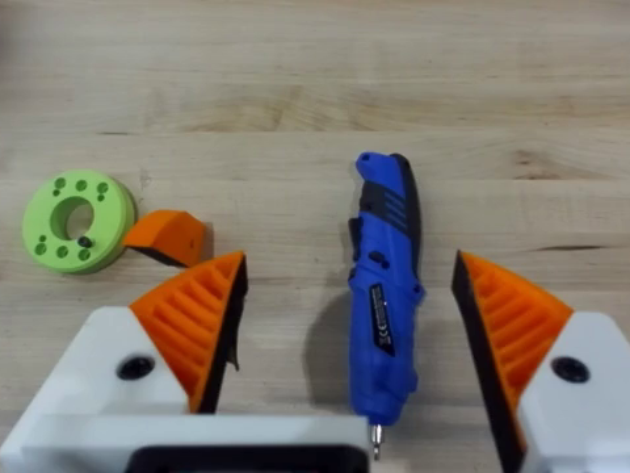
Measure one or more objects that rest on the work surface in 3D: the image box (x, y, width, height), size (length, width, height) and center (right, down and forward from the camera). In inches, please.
1. blue electric screwdriver: [349, 152, 75, 308], [8.0, 1.9, 3.1], [2.0, 1.5, 13.5] in
2. orange plastic part: [123, 210, 82, 57], [1.5, 1.3, 3.0], [-4.1, 0.0, 14.6] in

